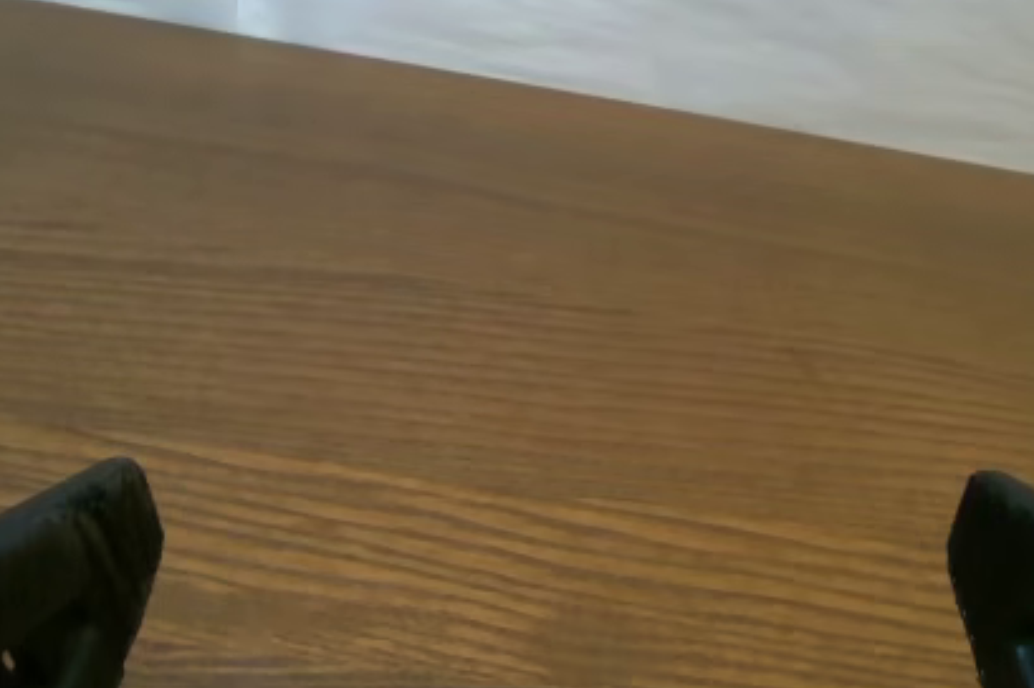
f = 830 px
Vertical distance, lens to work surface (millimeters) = 245
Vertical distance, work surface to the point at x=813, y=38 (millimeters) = 74
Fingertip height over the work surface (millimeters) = 167
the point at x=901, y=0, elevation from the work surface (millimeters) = 112
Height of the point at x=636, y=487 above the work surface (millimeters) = 0
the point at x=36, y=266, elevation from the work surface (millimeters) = 0
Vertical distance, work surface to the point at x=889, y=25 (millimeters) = 93
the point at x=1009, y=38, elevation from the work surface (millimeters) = 101
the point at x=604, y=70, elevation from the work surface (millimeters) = 22
